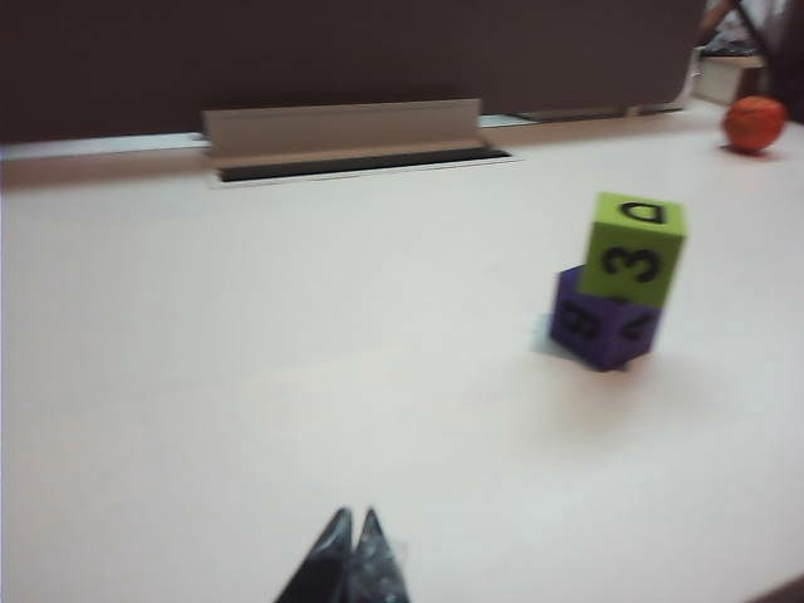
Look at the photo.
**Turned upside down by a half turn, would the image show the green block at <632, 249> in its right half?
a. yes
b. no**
b.

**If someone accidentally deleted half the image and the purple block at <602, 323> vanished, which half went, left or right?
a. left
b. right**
b.

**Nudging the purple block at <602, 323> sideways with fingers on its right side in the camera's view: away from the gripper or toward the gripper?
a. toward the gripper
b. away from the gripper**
a.

